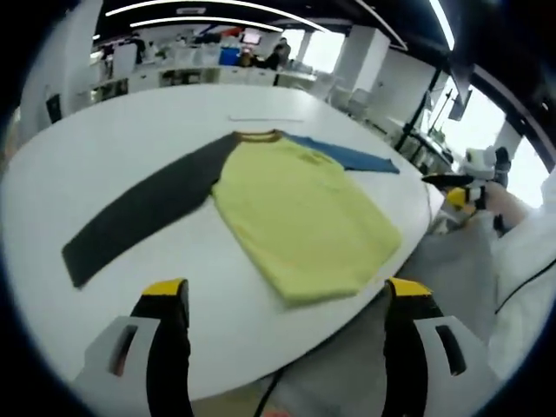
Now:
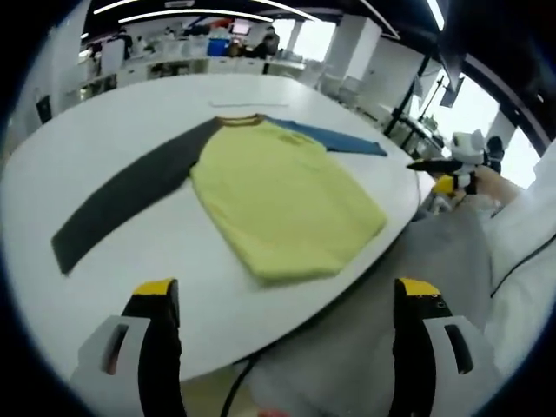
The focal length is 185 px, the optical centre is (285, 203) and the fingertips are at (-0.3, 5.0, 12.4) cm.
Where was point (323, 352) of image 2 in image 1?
[341, 367]
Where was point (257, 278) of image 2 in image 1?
[282, 300]
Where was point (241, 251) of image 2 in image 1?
[267, 273]
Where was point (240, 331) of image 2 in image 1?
[264, 350]
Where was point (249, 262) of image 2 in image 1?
[274, 284]
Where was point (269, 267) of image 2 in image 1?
[292, 288]
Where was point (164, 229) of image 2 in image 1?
[187, 249]
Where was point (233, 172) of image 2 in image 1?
[255, 191]
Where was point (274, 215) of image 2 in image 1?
[297, 236]
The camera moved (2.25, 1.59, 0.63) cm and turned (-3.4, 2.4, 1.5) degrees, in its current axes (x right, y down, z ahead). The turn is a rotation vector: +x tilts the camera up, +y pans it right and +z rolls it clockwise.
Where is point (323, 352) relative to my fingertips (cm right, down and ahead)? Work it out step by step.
Match in image 1: (341, 367)
Lens distortion: too large to triangulate
Estimated depth ≈ 15.4 cm
Right of the camera ≈ 4.3 cm
Down from the camera ≈ 16.7 cm
From the fingertips = (right, down, depth) − fingertips = (4.3, 16.7, 15.4) − (-0.3, 5.0, 12.4) = (4.6, 11.7, 3.0) cm
Would the fingertips close on that exact spot? no
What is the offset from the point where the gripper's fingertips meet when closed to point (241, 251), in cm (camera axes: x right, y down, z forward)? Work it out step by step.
Match in image 1: (267, 273)
Lens distortion: small
Corrected for the turn = (267, 273) rotated by (3.4, -2.4, -1.5) degrees = (261, 262)
Disparity in x = 261 − 241 = 20 px
Pixels from centre = 261 − 285 = -24 px
Depth = (focal length × move right − pixels from centre × move ahead) / disparity = (185 × 2.25 − (-24) × 0.63) / 20 = (416.25 − (-15.12)) / 20 = 431.37 / 20 = 21.6 cm
Right of the camera ≈ -5.3 cm
Down from the camera ≈ 5.8 cm
From the fingertips = (right, down, depth) − fingertips = (-5.3, 5.8, 21.6) − (-0.3, 5.0, 12.4) = (-5.0, 0.8, 9.2) cm
Would the fingertips close on that exact spot? no
